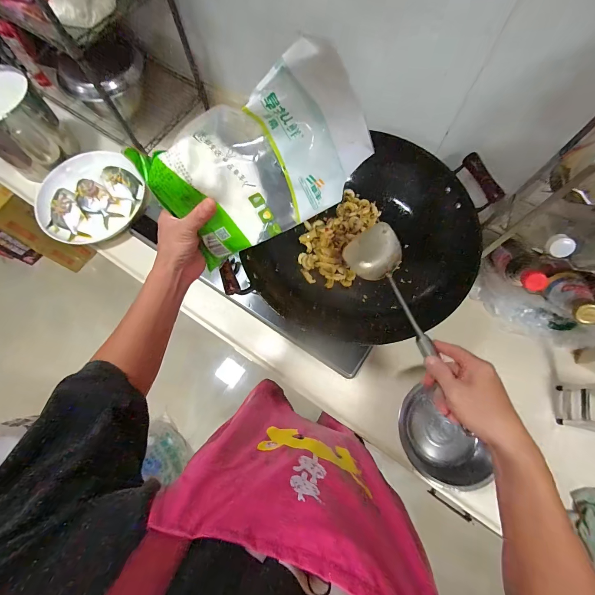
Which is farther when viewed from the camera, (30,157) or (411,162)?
(30,157)

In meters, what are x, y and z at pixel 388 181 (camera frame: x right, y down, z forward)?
(0.210, -0.267, 0.693)

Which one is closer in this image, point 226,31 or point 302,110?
point 302,110

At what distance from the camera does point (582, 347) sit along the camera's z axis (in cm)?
65.0

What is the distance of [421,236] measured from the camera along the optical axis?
2.153 feet

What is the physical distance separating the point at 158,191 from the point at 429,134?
0.573 meters

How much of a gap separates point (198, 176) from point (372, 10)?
1.679ft

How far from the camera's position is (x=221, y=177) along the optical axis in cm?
37.2

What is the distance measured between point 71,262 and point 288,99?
1770 millimetres

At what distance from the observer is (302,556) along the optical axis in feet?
0.653

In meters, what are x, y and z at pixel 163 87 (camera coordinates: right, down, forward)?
(-0.368, -0.573, 0.812)

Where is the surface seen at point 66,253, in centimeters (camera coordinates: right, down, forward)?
(-123.2, -22.8, 152.8)

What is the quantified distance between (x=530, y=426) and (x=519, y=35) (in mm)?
729

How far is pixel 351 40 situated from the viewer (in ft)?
1.977

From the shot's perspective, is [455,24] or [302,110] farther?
[455,24]

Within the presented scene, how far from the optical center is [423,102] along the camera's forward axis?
0.614 metres

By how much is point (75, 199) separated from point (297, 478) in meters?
0.923

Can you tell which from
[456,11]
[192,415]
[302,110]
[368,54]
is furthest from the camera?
[192,415]

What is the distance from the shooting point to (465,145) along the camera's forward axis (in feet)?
2.072

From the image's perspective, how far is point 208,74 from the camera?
84.0 centimetres

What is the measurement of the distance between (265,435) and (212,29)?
97.2cm

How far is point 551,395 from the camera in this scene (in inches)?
25.13

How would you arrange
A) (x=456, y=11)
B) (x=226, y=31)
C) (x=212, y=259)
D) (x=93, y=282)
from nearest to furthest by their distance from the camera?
(x=212, y=259) → (x=456, y=11) → (x=226, y=31) → (x=93, y=282)
